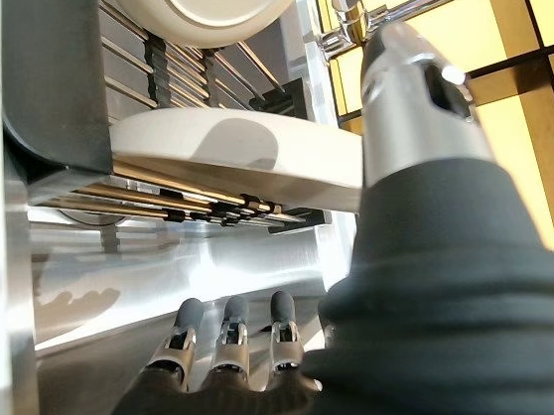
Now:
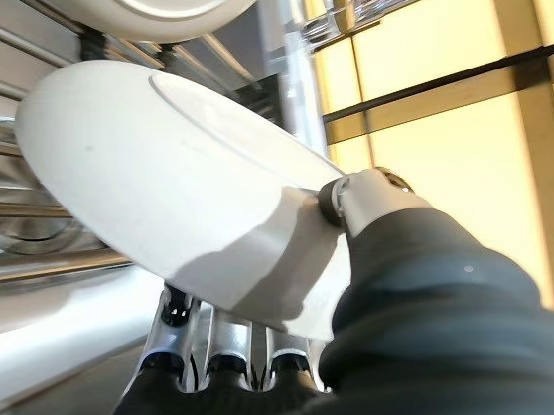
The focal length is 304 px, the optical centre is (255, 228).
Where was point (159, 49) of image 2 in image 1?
[202, 54]
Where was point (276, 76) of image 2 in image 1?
[297, 81]
